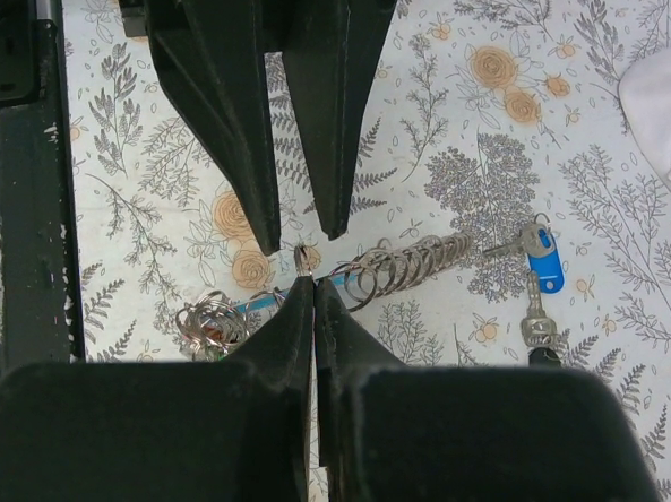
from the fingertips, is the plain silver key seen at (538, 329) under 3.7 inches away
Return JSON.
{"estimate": false}

